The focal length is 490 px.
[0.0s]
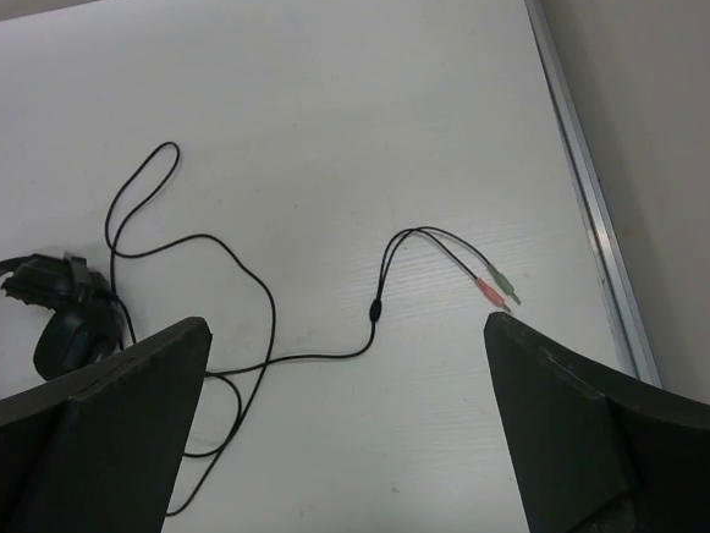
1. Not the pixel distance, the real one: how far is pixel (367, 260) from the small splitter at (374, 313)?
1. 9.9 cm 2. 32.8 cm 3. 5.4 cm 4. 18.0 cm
3
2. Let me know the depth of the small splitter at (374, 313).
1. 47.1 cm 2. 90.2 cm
1
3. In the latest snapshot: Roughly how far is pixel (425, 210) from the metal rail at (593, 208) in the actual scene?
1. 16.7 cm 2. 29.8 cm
1
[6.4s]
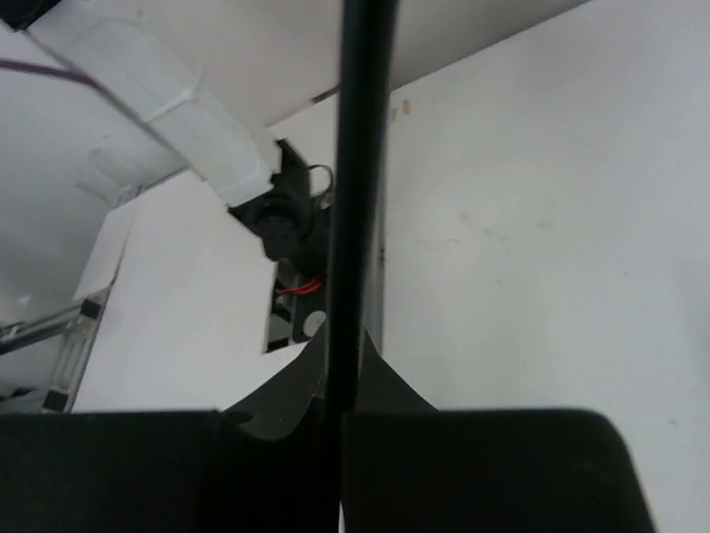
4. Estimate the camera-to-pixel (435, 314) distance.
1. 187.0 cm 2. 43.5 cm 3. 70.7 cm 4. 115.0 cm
2
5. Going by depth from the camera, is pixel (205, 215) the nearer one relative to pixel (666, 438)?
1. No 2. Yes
1
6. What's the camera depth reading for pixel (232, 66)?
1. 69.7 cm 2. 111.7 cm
1
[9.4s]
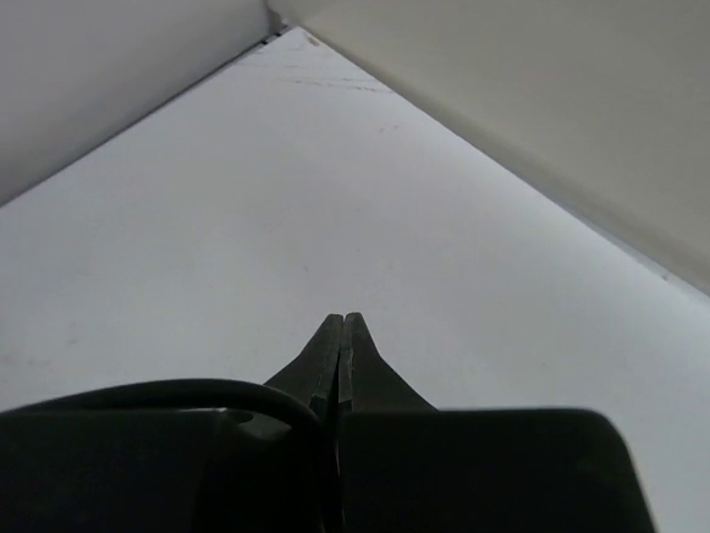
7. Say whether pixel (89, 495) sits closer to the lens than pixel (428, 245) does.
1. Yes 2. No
1
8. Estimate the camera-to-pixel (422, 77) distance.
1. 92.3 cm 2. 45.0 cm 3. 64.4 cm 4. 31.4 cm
3
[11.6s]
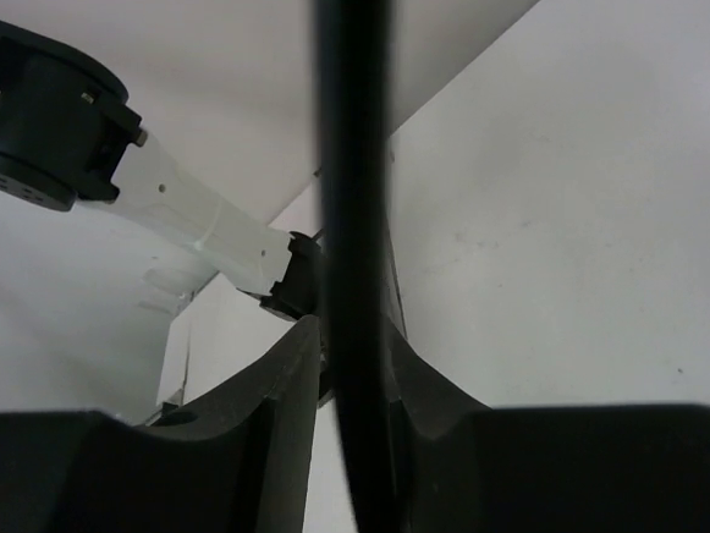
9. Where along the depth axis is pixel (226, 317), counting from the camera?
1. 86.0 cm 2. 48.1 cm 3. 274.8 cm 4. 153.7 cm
1
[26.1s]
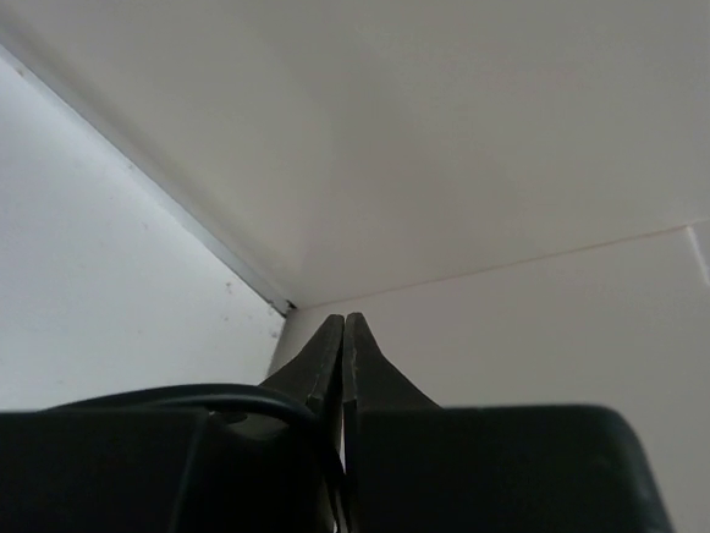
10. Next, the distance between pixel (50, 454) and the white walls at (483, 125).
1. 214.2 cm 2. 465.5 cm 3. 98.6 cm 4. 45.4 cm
4
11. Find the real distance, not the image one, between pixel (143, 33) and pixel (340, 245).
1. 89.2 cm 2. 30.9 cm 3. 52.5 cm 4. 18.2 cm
2
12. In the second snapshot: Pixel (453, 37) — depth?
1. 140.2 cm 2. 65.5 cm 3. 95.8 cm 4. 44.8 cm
2
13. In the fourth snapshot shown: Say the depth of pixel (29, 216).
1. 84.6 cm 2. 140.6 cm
1
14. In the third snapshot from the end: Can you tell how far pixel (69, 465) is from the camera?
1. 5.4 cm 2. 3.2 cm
2
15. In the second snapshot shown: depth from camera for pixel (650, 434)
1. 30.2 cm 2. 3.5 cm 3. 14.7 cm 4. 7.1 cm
1
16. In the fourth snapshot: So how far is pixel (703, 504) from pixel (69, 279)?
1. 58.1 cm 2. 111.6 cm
2
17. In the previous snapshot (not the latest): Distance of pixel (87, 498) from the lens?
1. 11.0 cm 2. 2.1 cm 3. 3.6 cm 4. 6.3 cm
3
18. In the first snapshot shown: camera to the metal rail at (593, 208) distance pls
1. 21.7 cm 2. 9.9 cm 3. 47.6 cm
3
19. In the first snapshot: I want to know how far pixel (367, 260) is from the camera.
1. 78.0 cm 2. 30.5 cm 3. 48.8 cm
3
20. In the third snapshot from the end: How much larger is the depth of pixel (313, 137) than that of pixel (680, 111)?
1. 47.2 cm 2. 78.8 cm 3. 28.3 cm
3
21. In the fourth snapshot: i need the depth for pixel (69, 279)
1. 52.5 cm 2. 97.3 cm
2
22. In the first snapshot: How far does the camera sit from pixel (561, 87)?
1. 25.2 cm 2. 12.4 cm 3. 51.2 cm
3
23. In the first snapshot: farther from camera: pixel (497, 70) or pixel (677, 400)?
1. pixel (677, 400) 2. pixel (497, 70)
2
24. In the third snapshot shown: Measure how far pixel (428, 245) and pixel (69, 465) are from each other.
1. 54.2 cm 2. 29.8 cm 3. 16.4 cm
1
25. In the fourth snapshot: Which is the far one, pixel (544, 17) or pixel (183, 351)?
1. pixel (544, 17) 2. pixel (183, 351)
2
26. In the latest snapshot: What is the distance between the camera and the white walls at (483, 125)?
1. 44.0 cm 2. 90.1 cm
1
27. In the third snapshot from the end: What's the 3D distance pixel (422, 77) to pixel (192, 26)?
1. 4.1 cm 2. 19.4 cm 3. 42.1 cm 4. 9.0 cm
3
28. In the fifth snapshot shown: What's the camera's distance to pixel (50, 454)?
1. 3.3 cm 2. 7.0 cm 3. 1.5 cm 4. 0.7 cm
1
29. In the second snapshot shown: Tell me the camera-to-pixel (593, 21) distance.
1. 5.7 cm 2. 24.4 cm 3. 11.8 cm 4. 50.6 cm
4
